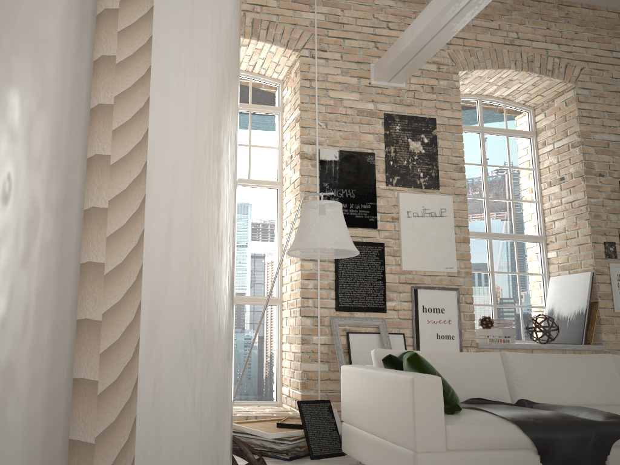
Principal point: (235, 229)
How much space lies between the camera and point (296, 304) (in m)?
5.15

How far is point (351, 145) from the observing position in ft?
17.8

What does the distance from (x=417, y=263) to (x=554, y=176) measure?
2.39 m

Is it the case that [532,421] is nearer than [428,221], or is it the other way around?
[532,421]

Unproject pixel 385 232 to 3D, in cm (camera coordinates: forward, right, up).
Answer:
(533, 148, -2)

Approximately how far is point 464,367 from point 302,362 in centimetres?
153

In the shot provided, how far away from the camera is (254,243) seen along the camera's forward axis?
579 centimetres

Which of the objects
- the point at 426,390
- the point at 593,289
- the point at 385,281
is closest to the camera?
the point at 426,390

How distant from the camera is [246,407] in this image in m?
5.30

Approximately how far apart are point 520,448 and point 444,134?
3.55 m

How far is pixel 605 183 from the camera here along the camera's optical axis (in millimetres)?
5913

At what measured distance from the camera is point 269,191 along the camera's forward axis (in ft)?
19.5

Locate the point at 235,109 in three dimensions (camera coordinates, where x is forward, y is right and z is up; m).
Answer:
(0.21, 0.00, 0.05)

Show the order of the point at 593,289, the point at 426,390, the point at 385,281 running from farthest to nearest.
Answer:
the point at 593,289, the point at 385,281, the point at 426,390

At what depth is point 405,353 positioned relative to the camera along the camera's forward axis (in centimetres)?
374

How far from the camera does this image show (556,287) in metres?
6.08

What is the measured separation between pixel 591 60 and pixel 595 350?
3271 millimetres

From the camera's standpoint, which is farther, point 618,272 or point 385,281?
point 618,272

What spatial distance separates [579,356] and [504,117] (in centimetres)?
359

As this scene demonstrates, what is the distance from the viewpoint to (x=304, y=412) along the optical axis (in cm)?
406

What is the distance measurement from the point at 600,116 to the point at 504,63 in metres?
1.27

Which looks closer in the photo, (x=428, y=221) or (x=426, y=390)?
(x=426, y=390)

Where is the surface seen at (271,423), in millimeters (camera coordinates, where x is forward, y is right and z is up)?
(4410, 294, -1583)
